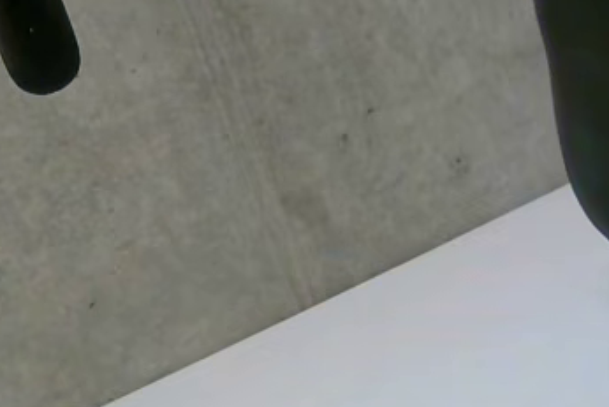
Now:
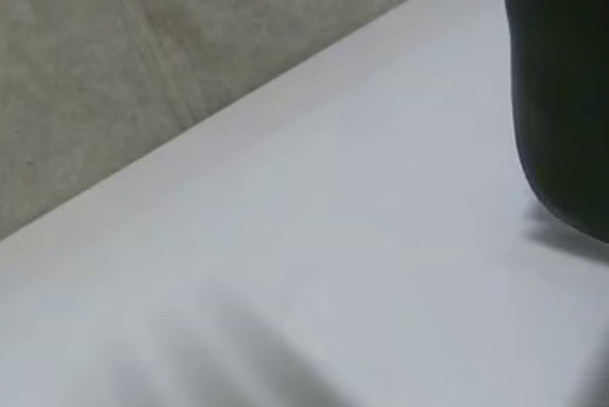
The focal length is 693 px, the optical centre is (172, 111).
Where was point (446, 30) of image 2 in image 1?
[575, 263]
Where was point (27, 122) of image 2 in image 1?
[161, 288]
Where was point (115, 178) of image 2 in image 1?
[237, 353]
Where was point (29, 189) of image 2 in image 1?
[154, 350]
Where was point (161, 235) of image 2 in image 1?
out of view
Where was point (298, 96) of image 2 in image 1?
[423, 305]
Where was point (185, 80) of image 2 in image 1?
[310, 261]
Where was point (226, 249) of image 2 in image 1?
out of view
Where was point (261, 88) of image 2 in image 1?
[381, 277]
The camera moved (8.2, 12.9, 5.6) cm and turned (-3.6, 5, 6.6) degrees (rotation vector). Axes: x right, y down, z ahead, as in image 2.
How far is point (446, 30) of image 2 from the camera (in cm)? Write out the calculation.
Same point in image 1: (575, 263)
Lens distortion: small
With the camera's turn undone = (575, 263) rotated by (3.6, -5, -6.6) degrees = (506, 171)
Shift in y = 171 - 30 = 141 px
Pixels from centre = 171 - 111 = 60 px
Depth = (focal length × move down - pixels from centre × move ahead) / shift = (693 × 12.9 - 60 × 5.6) / 141 = (8939.7 - 336) / 141 = 8603.7 / 141 = 61.0 cm
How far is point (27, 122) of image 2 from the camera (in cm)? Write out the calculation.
Same point in image 1: (161, 288)
Lens distortion: small
With the camera's turn undone = (161, 288) rotated by (3.6, -5, -6.6) degrees = (119, 247)
Shift in y = 247 - 122 = 125 px
Pixels from centre = 247 - 111 = 136 px
Depth = (focal length × move down - pixels from centre × move ahead) / shift = (693 × 12.9 - 136 × 5.6) / 125 = (8939.7 - 761.6) / 125 = 8178.1 / 125 = 65.4 cm
